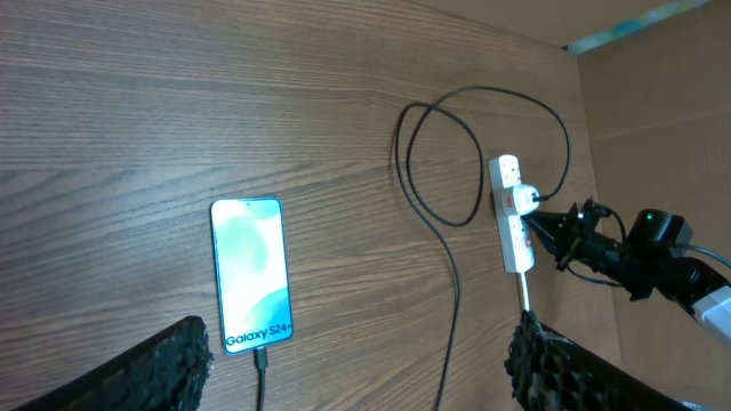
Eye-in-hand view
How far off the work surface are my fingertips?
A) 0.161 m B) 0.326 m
B
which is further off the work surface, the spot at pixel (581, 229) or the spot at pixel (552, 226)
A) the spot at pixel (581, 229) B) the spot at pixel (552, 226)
A
